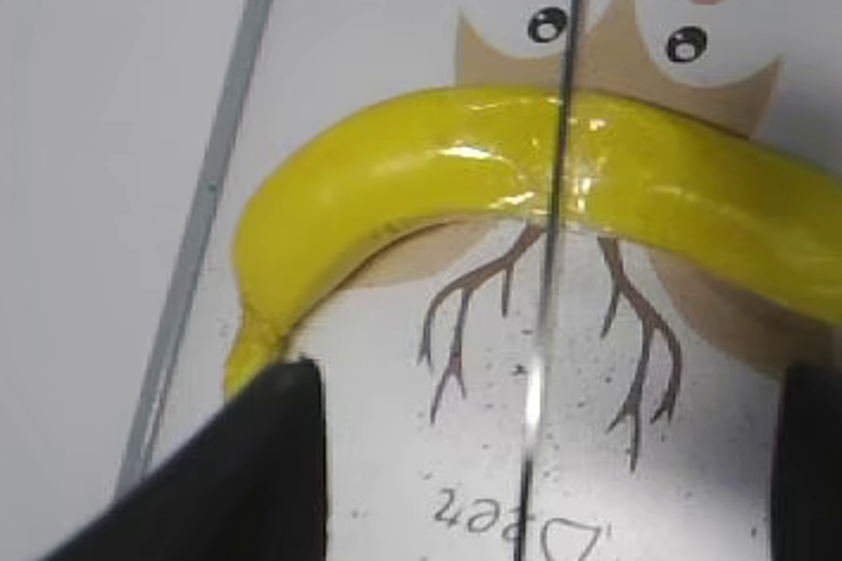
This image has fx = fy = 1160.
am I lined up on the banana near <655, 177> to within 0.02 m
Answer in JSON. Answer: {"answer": false}
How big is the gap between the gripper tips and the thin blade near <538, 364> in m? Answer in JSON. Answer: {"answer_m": 0.180}
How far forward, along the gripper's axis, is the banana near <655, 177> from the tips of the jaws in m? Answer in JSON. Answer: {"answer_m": 0.149}
